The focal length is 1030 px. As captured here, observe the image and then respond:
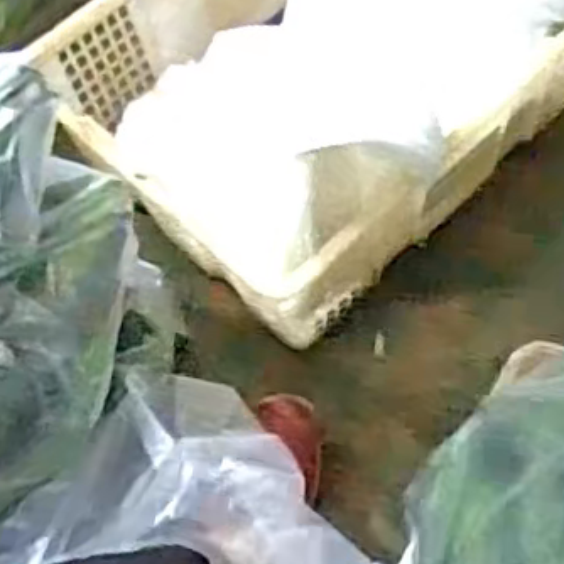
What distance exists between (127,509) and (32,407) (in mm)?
108

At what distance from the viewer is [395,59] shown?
1.013 meters

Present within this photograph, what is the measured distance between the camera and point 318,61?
102.1cm

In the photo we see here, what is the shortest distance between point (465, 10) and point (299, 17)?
162mm

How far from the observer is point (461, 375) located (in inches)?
35.31

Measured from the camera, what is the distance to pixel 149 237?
1.029 metres

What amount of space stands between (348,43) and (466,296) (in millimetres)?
276

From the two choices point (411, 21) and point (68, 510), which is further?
point (411, 21)

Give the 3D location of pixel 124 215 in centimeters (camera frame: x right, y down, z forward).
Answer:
(-12.4, -5.2, 81.8)

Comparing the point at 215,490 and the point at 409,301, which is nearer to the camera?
the point at 215,490

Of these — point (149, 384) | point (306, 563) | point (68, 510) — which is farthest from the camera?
point (149, 384)

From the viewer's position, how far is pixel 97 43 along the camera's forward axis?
0.986 m

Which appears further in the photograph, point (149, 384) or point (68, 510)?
point (149, 384)

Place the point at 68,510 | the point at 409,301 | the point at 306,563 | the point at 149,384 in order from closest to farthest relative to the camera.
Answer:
the point at 306,563 < the point at 68,510 < the point at 149,384 < the point at 409,301

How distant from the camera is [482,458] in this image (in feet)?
2.053

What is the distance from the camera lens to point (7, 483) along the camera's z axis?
28.47 inches

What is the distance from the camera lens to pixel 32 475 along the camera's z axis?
2.399 feet

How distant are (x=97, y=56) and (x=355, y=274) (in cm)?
32.8

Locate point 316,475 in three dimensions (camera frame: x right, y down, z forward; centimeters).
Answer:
(3.0, 16.4, 87.4)

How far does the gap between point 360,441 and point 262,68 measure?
388 mm

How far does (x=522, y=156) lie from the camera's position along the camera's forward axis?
107.5 centimetres

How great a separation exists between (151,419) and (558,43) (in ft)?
1.654

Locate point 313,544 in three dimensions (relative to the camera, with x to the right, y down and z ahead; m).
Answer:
(0.019, 0.157, 0.617)
